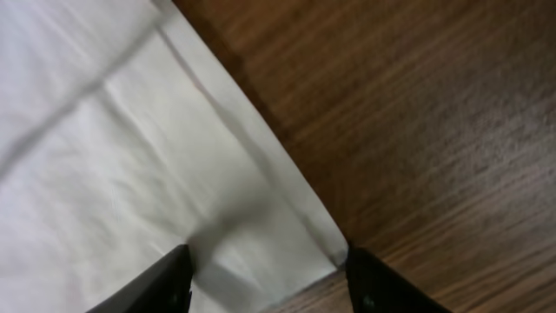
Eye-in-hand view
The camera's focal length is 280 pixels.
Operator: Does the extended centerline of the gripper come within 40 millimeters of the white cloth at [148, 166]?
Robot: No.
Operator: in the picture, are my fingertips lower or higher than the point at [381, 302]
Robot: Higher.
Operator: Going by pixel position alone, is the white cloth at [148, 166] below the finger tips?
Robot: No.
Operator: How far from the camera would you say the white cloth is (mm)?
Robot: Around 98 millimeters.
